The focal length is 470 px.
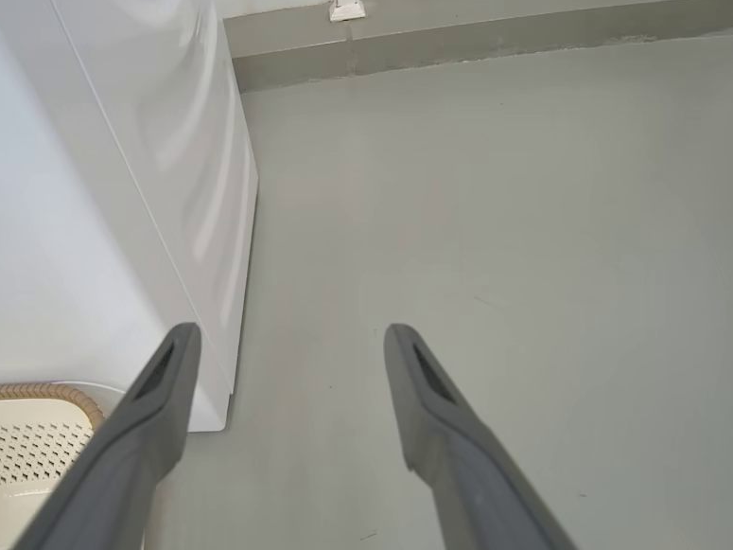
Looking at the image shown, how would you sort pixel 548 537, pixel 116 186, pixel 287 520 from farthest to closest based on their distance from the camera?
pixel 287 520
pixel 116 186
pixel 548 537

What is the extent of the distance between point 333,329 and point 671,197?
46.1 cm

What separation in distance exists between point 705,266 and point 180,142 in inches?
22.28

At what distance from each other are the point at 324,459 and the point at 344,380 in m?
0.084

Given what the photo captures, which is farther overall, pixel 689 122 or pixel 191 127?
pixel 689 122

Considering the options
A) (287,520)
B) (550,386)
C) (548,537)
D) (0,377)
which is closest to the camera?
(548,537)

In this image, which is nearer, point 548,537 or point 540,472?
point 548,537

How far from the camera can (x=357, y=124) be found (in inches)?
32.00

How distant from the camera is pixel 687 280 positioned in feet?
1.828

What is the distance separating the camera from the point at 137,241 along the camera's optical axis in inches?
10.18

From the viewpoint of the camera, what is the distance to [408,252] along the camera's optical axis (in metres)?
0.601

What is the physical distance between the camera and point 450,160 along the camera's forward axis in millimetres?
726

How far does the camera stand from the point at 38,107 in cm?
17.2

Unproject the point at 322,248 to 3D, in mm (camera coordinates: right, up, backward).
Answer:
(-60, 34, -612)

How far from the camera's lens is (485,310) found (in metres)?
0.539

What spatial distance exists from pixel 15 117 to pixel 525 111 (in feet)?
2.553

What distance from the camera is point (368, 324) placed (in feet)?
1.736

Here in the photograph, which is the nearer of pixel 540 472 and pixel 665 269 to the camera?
pixel 540 472

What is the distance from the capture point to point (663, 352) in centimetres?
50.0

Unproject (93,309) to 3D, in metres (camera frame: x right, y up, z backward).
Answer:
(-0.174, -0.023, -0.270)

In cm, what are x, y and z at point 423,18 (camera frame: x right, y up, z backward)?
(10.8, 49.6, -91.3)

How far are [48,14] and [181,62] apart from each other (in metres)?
0.188

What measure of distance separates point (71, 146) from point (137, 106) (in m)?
0.086
